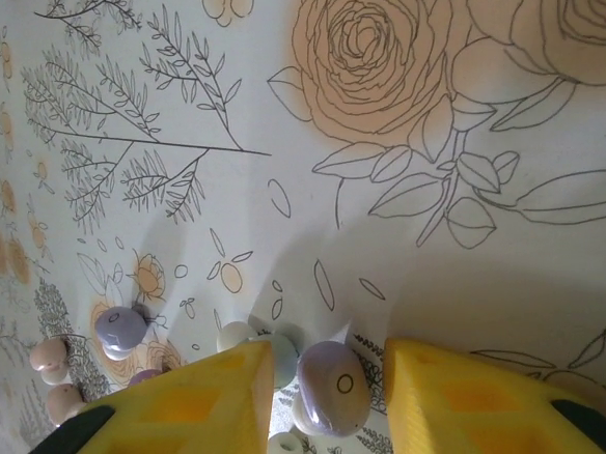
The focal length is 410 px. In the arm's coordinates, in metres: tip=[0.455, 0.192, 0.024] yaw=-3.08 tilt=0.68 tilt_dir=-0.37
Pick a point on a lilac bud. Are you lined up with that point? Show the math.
Lilac bud: at (332, 389)
Going straight down, the gripper lands at: (329, 359)
Error right in the image ≈ 0.003 m
Error up in the image ≈ -0.005 m
Image right, in the arm's axes = (cos(yaw), sin(yaw)) = (cos(-3.08), sin(-3.08)) = (-0.998, -0.062)
Image up, in the arm's axes = (-sin(yaw), cos(yaw)) = (0.062, -0.998)
Move = error right · image right + error up · image up = 0.003 · (-0.998, -0.062) + (-0.005) · (0.062, -0.998) = (-0.003, 0.005) m
Goal = tip + move = (0.455, 0.192) + (-0.003, 0.005) = (0.452, 0.197) m
Length of the move = √((-0.003)² + 0.005²) = 0.006 m
Lined up (within 0.02 m)? 0.006 < 0.02, so yes
